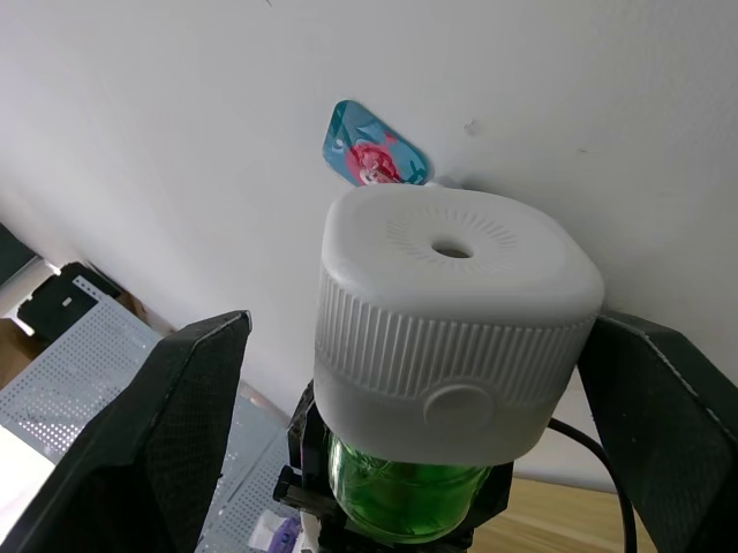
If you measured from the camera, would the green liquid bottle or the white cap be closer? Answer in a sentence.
The nearer one is the white cap.
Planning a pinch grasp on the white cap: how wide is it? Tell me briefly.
Maybe 4.8 centimetres.
